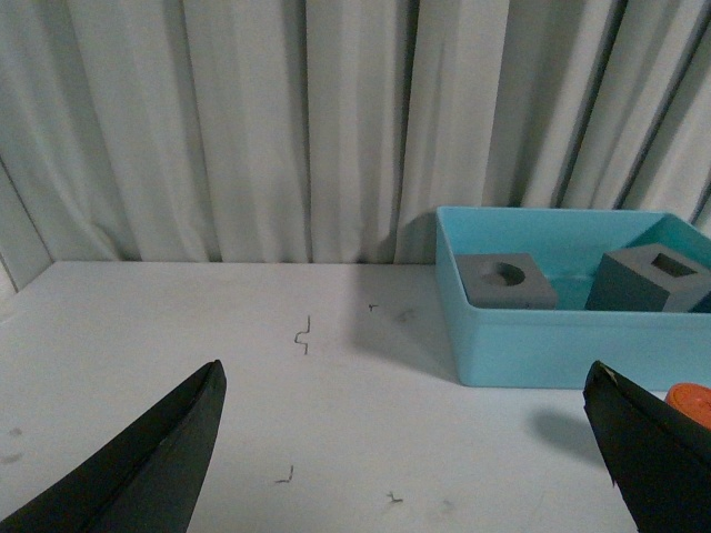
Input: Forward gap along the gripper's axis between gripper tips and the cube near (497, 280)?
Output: Looks like 341 millimeters.
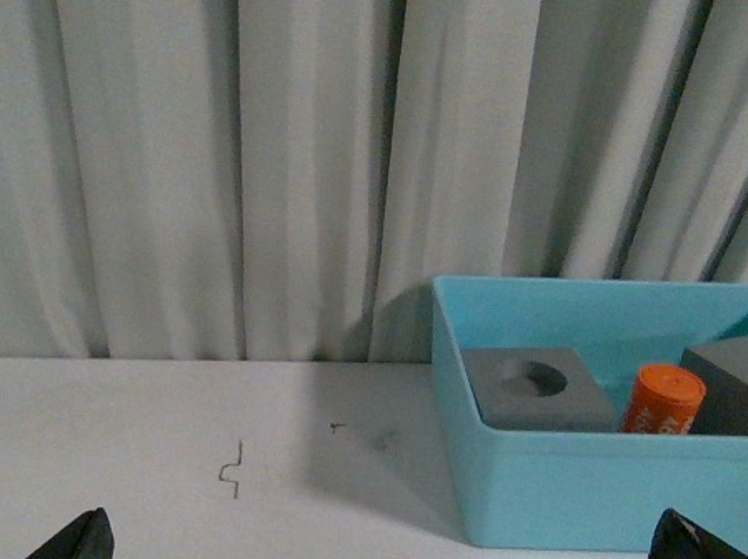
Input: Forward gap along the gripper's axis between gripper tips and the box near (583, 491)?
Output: Looks like 245 millimeters.
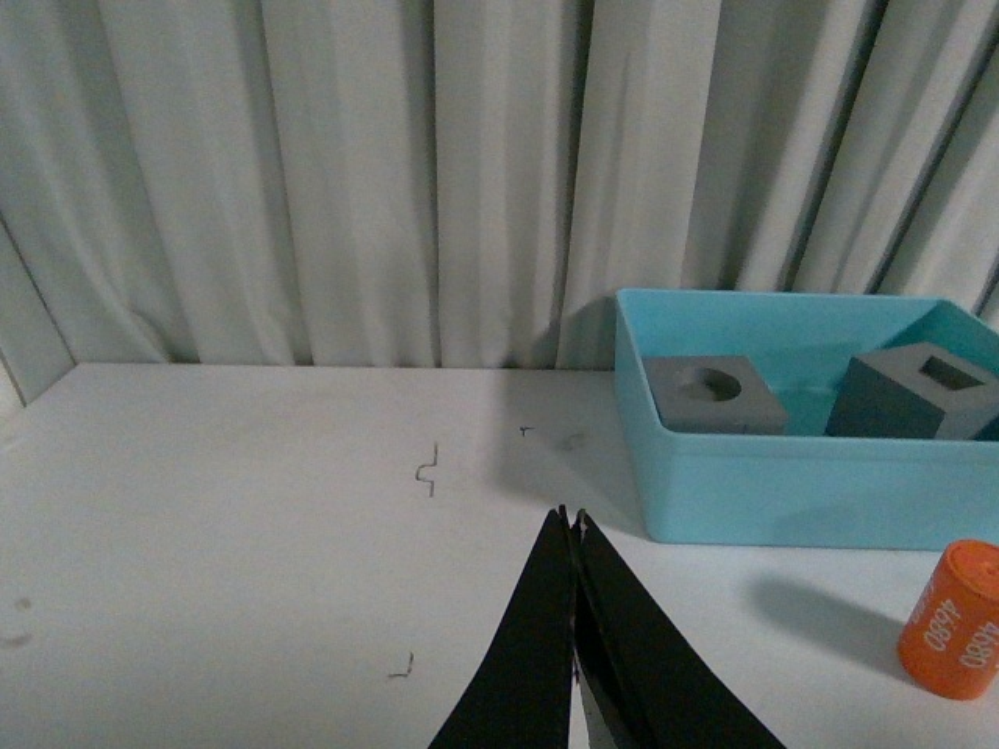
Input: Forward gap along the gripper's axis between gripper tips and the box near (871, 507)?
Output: Looks like 243 millimeters.
